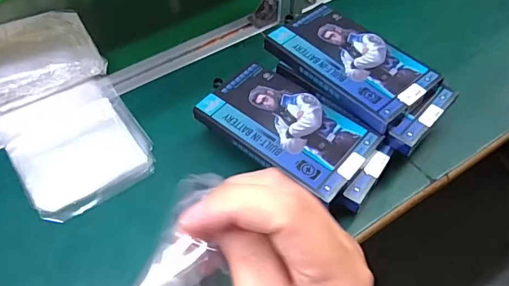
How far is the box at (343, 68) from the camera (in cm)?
45.3
